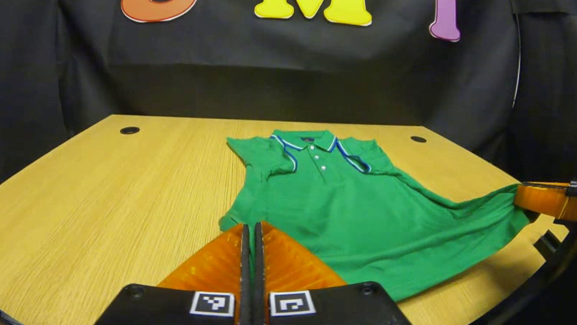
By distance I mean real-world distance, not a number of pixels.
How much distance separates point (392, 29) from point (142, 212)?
0.83 m

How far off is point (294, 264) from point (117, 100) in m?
0.73

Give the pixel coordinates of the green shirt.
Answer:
(360, 213)

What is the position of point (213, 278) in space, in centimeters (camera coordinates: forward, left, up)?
(8.1, 2.8, -5.6)

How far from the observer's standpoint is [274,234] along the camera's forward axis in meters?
0.12

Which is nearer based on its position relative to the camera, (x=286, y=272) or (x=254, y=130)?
(x=286, y=272)

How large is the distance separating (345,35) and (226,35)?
0.35 meters

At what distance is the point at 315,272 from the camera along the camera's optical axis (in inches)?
3.53

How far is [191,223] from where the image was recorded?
0.26m

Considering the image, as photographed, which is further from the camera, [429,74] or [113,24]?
[429,74]

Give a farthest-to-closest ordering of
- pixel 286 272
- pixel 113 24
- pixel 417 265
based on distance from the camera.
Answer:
pixel 113 24, pixel 417 265, pixel 286 272

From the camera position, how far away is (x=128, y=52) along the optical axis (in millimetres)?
470

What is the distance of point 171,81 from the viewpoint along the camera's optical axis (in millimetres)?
545

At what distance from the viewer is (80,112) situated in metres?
0.52

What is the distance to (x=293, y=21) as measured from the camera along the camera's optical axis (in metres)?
0.52

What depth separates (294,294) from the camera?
0.230 ft

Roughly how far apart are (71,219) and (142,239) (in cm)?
11.9

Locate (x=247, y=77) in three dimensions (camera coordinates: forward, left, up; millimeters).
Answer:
(578, 107, 261)
